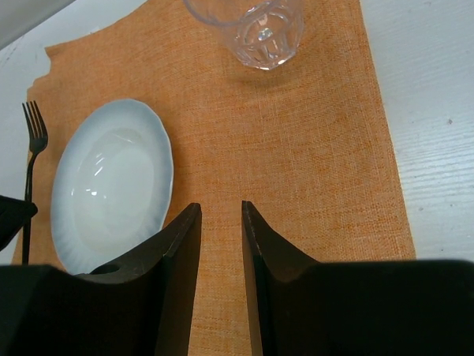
How far off is the white plate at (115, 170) from the hand's fingertips? 22.0 cm
Relative to the hand, does the dark fork fall on the left or right? Left
To center the gripper on the orange placemat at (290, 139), go left or right? Right
How much more must the gripper move forward for its fingers to be level with the dark fork? 19.6 cm
